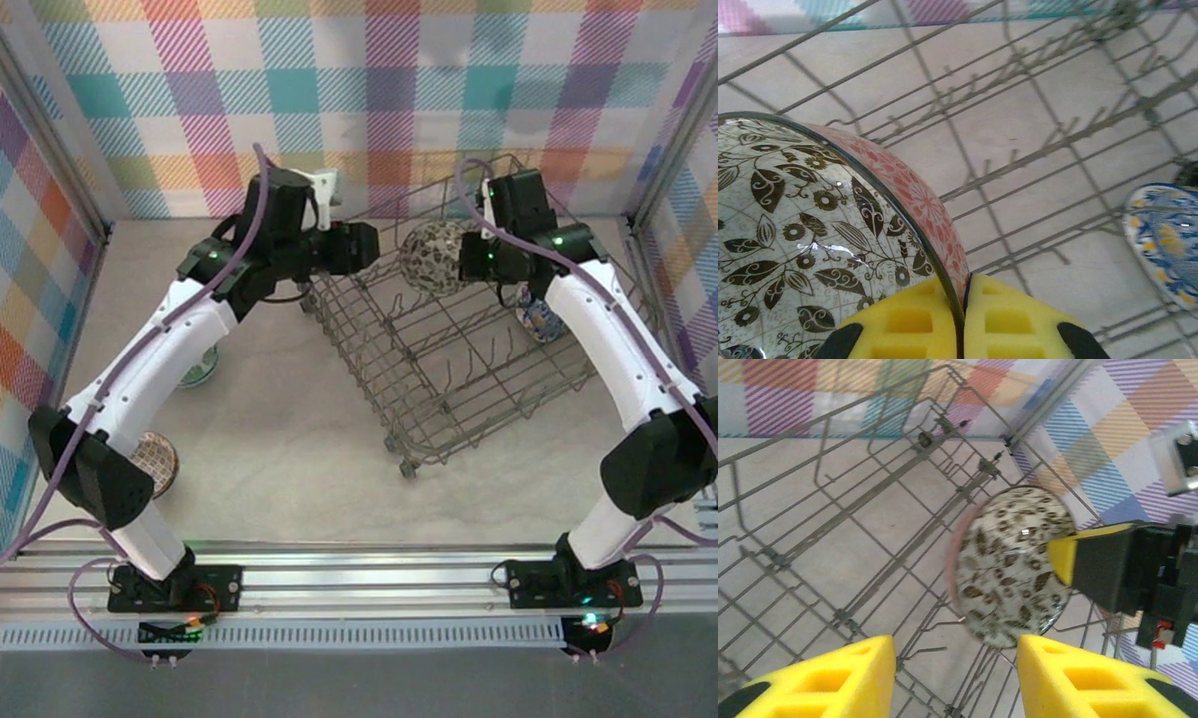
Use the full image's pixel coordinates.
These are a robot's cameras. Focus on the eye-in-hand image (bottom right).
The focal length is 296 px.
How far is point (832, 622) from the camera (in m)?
0.375
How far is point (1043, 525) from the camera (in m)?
0.230
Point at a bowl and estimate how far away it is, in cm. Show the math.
Location: (1014, 564)
Edges: (1002, 649), (1015, 486)
Size in the image = sqrt((1015 - 1002)**2 + (649 - 486)**2) = 164 px
Real size ~ 12.7 cm
Depth = focal length * real size / size in the image = 296 * 12.7 / 164 = 22.9 cm
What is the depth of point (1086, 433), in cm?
66.4
